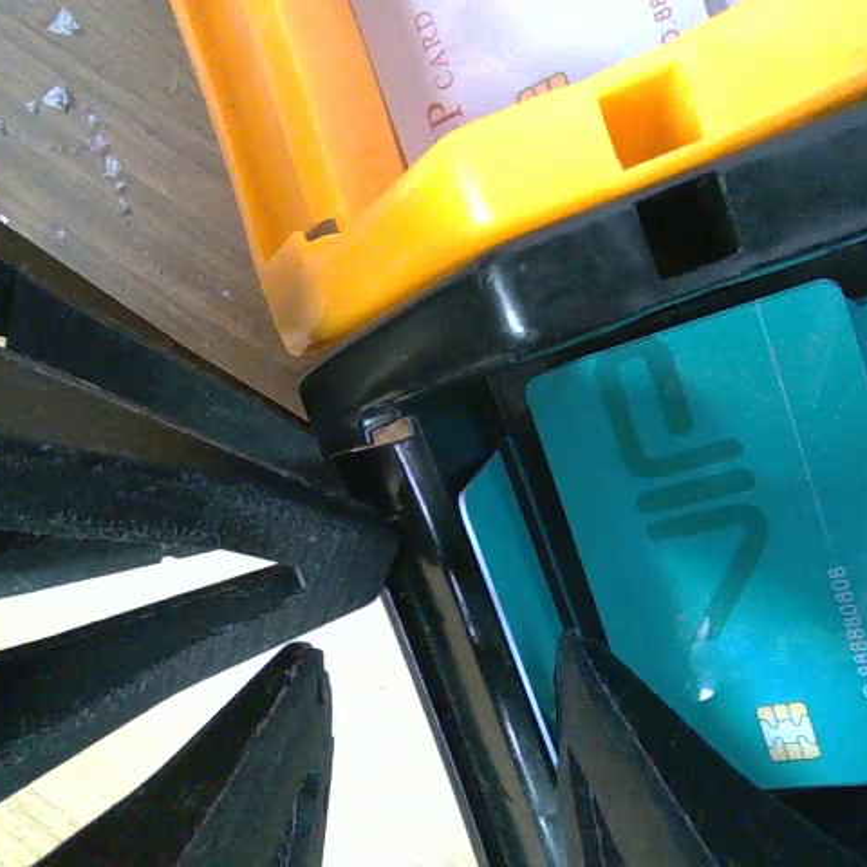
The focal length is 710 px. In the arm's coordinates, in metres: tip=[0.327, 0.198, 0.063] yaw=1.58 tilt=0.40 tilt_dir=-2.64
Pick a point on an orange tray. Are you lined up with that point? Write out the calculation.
Orange tray: pixel (275, 163)
Spot straight below the gripper: (454, 654)
Gap right in the picture ≈ -0.027 m
Gap up in the picture ≈ 0.073 m
Picture right, in the arm's axes = (cos(yaw), sin(yaw)) = (cos(1.58), sin(1.58)) = (-0.009, 1.000)
Picture up, in the arm's axes = (-sin(yaw), cos(yaw)) = (-1.000, -0.009)
Move = gap right · picture right + gap up · picture up = -0.027 · (-0.009, 1.000) + 0.073 · (-1.000, -0.009) = (-0.073, -0.028) m
Target = tip + move = (0.327, 0.198) + (-0.073, -0.028) = (0.254, 0.170) m
Distance to move = √((-0.073)² + (-0.028)²) = 0.078 m
Lined up (within 0.02 m)? 0.078 ≥ 0.02, so no
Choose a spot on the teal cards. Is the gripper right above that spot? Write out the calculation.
Teal cards: pixel (710, 524)
Spot straight below the gripper: (454, 654)
Gap right in the picture ≈ 0.040 m
Gap up in the picture ≈ 0.015 m
Picture right, in the arm's axes = (cos(yaw), sin(yaw)) = (cos(1.58), sin(1.58)) = (-0.009, 1.000)
Picture up, in the arm's axes = (-sin(yaw), cos(yaw)) = (-1.000, -0.009)
Move = gap right · picture right + gap up · picture up = 0.040 · (-0.009, 1.000) + 0.015 · (-1.000, -0.009) = (-0.015, 0.040) m
Target = tip + move = (0.327, 0.198) + (-0.015, 0.040) = (0.312, 0.238) m
Distance to move = √((-0.015)² + 0.040²) = 0.043 m
Lined up (within 0.02 m)? 0.043 ≥ 0.02, so no
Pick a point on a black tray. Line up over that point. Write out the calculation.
Black tray: pixel (801, 199)
Spot straight below the gripper: (454, 654)
Gap right in the picture ≈ 0.036 m
Gap up in the picture ≈ 0.056 m
Picture right, in the arm's axes = (cos(yaw), sin(yaw)) = (cos(1.58), sin(1.58)) = (-0.009, 1.000)
Picture up, in the arm's axes = (-sin(yaw), cos(yaw)) = (-1.000, -0.009)
Move = gap right · picture right + gap up · picture up = 0.036 · (-0.009, 1.000) + 0.056 · (-1.000, -0.009) = (-0.056, 0.035) m
Target = tip + move = (0.327, 0.198) + (-0.056, 0.035) = (0.271, 0.233) m
Distance to move = √((-0.056)² + 0.035²) = 0.066 m
Lined up to begin with (within 0.02 m)? 0.066 ≥ 0.02, so no
